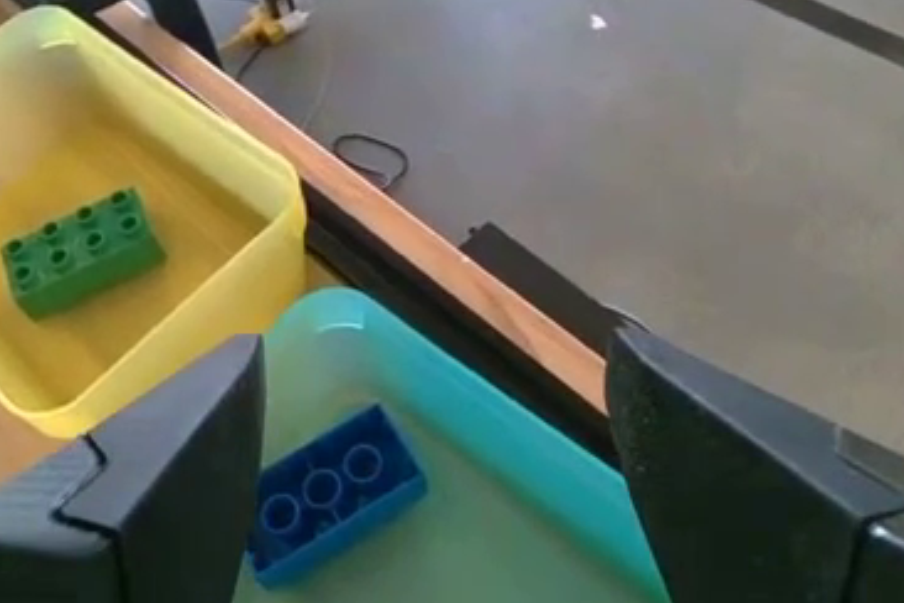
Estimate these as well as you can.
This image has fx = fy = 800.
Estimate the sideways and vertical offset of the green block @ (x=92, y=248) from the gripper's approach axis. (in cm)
Left by 13.0 centimetres, down by 7.4 centimetres.
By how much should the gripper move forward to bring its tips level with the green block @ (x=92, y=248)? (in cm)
~22.3 centimetres.
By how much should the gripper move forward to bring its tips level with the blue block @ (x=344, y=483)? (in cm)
~13.0 centimetres.
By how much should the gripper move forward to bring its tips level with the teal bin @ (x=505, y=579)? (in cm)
~11.6 centimetres.
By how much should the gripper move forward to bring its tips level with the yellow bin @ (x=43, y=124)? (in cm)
~30.3 centimetres.
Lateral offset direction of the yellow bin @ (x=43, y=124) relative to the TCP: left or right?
Left.
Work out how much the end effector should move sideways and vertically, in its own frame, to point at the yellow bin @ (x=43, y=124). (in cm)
Left by 17.7 centimetres, down by 3.8 centimetres.
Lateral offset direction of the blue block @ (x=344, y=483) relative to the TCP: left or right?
Left.
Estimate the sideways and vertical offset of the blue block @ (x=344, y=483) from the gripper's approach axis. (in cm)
Left by 1.9 centimetres, down by 12.2 centimetres.
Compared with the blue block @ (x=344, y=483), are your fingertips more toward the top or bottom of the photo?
Top.
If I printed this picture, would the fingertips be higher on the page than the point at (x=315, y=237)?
No.
